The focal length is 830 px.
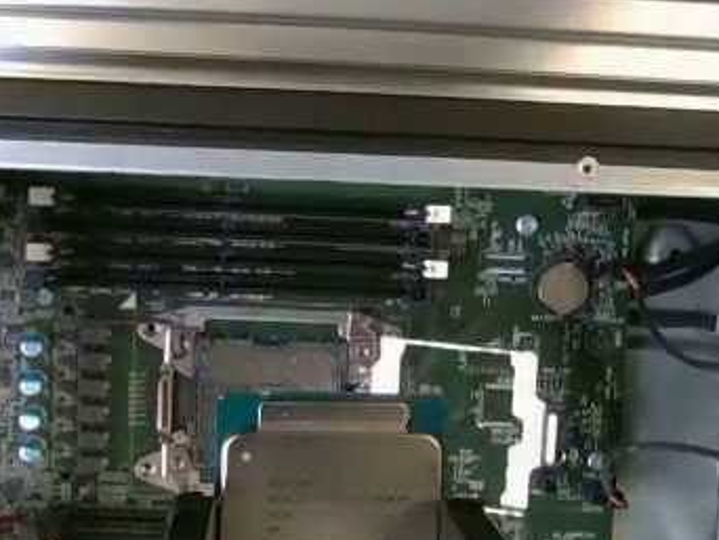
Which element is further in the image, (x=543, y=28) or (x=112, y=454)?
(x=543, y=28)

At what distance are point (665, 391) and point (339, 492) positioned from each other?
25.8 centimetres

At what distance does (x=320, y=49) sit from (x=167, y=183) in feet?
0.283

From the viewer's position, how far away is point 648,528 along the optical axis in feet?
1.226

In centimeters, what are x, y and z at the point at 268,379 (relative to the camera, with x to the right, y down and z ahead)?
(-3.6, 4.3, 32.3)

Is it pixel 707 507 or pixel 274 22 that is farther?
pixel 707 507

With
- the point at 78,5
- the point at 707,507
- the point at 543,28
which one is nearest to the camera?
the point at 78,5

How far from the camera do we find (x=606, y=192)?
0.603 feet

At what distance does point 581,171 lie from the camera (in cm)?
18.3

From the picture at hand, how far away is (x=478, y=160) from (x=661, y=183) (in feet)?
0.132

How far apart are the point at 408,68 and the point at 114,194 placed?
0.131 metres

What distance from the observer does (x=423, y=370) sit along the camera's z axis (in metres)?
0.335

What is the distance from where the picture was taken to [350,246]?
325 mm

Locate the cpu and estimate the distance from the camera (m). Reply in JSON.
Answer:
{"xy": [333, 528], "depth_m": 0.149}

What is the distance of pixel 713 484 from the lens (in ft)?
1.239

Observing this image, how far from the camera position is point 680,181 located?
186mm

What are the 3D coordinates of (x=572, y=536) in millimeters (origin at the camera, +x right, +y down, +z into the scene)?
(86, 109, 350)

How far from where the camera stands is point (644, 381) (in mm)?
368
